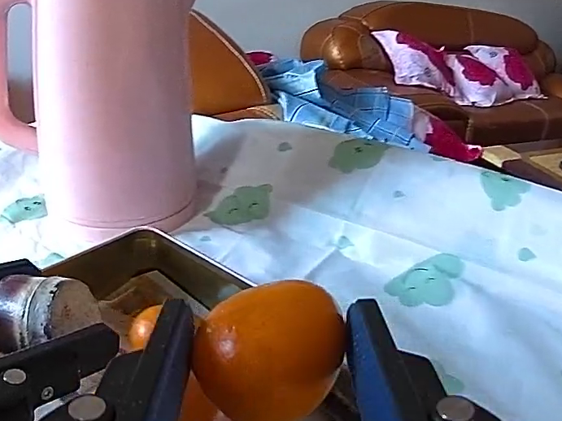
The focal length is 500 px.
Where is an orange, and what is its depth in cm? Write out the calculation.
Location: (271, 349)
Edges: (202, 389), (343, 319)
Size in the image = √((343 − 202)² + (389 − 319)²) = 157 px
True size ≈ 3.7 cm
Distance = focal length × true size ÷ size in the image = 500 × 3.7 ÷ 157 = 11.8 cm
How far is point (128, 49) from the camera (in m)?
0.346
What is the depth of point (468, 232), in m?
0.374
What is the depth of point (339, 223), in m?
0.410
